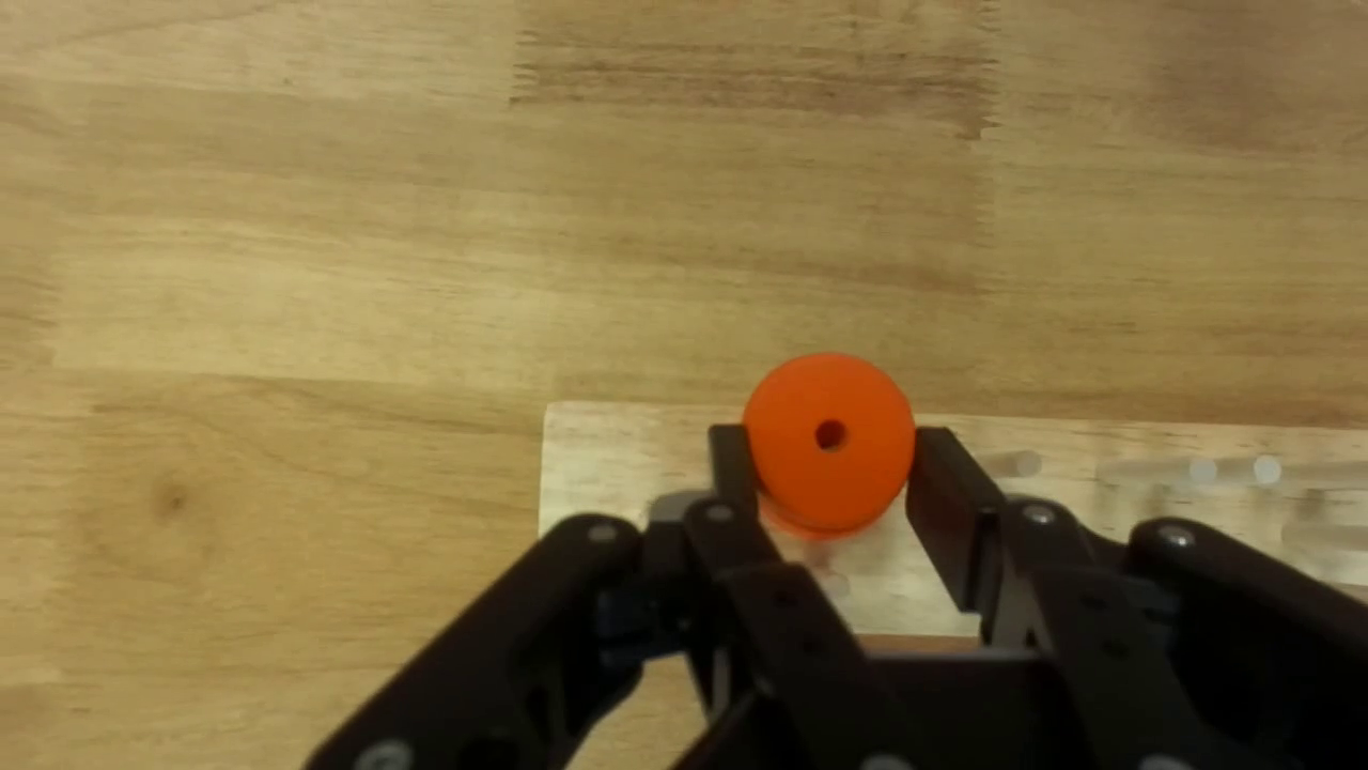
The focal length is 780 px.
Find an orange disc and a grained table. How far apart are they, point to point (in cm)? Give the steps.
Orange disc: at (829, 482), depth ≈ 15.9 cm
Grained table: at (321, 268), depth ≈ 20.4 cm
Gap in the image plane ≈ 13.4 cm
Depth gap = 20.4 - 15.9 = 4.5 cm
Distance = sqrt(gap in the image plane^2 + depth gap^2) = sqrt(13.4^2 + 4.5^2) = 14.1 cm
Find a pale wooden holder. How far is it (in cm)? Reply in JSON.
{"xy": [597, 460], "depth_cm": 20.0}
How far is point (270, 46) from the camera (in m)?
0.21
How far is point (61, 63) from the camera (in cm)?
20.8
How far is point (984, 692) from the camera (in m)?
0.09
